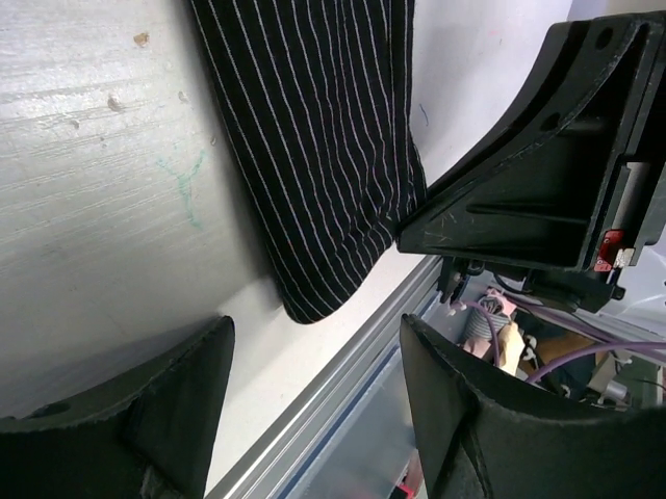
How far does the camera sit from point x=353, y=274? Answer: 18.4 centimeters.
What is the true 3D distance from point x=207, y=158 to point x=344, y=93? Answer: 6.1 centimeters.
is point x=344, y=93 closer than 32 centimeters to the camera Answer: Yes.
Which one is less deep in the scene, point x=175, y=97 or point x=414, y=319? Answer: Point x=175, y=97.
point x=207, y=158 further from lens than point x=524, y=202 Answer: No.
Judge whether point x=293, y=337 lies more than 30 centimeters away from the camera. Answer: No.
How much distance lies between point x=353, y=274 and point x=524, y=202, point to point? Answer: 8.3 centimeters.
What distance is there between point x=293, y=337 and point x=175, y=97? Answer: 12.9 centimeters.
